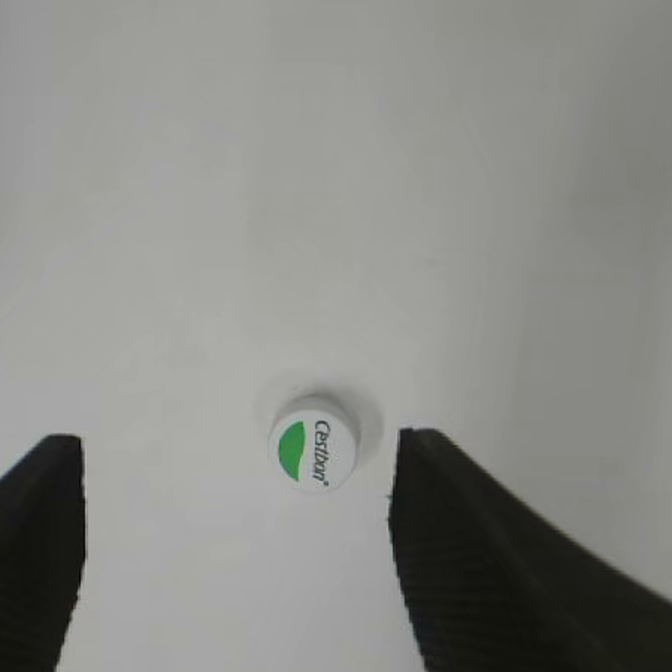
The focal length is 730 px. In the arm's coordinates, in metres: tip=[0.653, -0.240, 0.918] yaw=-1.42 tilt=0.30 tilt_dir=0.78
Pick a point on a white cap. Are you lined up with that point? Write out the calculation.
White cap: at (314, 441)
Spot straight below the gripper: (298, 339)
Error right in the image: about 0.006 m
Error up in the image: about -0.031 m
Image right, in the arm's axes = (cos(yaw), sin(yaw)) = (cos(-1.42), sin(-1.42)) = (0.150, -0.989)
Image up, in the arm's axes = (-sin(yaw), cos(yaw)) = (0.989, 0.150)
Move = error right * image right + error up * image up = 0.006 * (0.150, -0.989) + (-0.031) * (0.989, 0.150) = (-0.030, -0.011) m
Target = tip + move = (0.653, -0.240) + (-0.030, -0.011) = (0.623, -0.251) m
Length of the move = sqrt((-0.030)^2 + (-0.011)^2) = 0.032 m
Lined up (within 0.02 m)? 0.032 >= 0.02, so no
